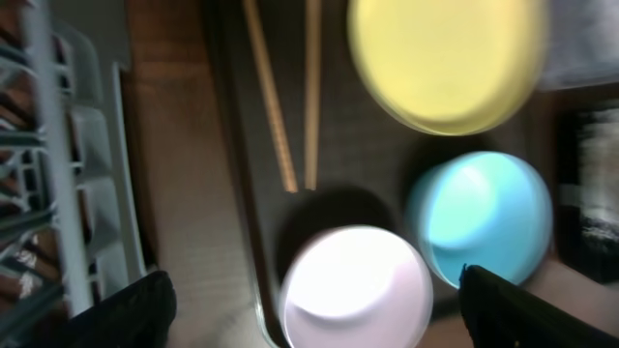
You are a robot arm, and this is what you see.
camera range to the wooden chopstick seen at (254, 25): 25 cm
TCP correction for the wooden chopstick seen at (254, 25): Left 5 cm, then up 7 cm
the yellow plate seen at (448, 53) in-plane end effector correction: Right 13 cm, then up 5 cm
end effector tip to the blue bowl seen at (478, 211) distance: 27 cm
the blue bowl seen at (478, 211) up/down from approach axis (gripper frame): Down 10 cm
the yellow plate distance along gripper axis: 24 cm
